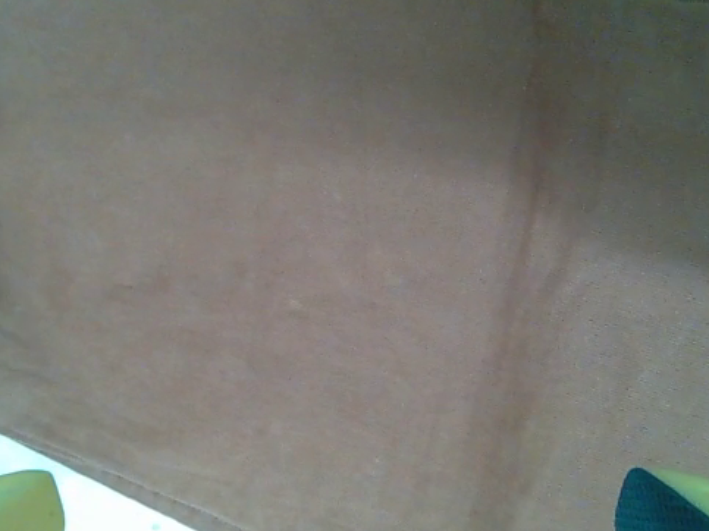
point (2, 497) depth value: 7.7 centimetres
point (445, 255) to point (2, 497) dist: 14.3 centimetres
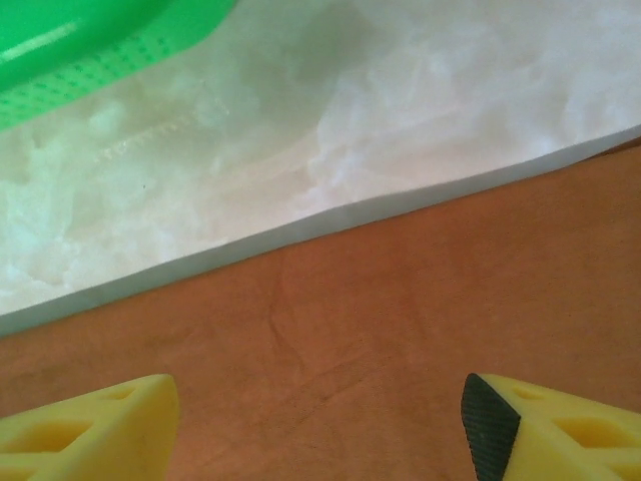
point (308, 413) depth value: 18.2 centimetres
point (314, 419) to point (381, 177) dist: 11.4 centimetres
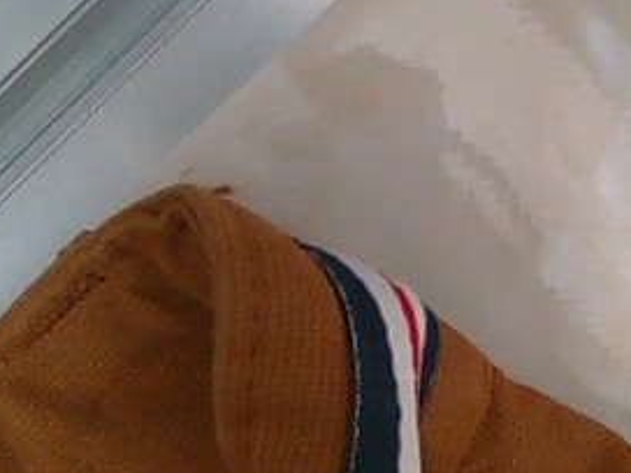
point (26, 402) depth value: 9.9 centimetres
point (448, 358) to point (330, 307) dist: 2.1 centimetres
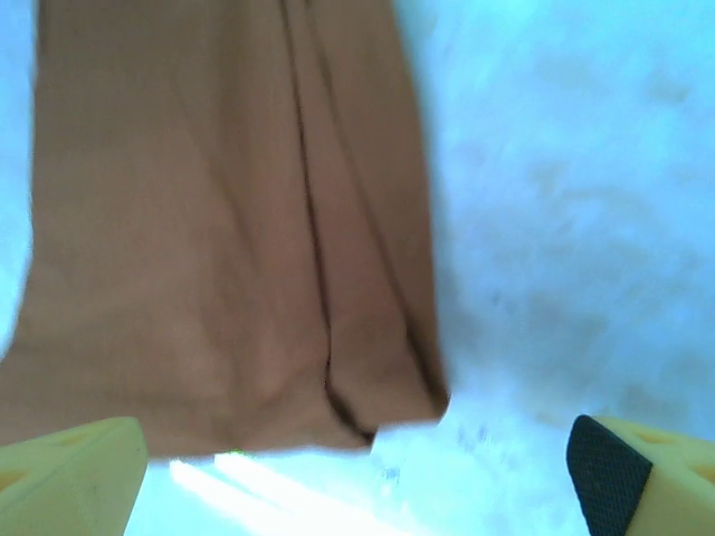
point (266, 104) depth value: 28.6 centimetres
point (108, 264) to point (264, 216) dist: 11.0 centimetres
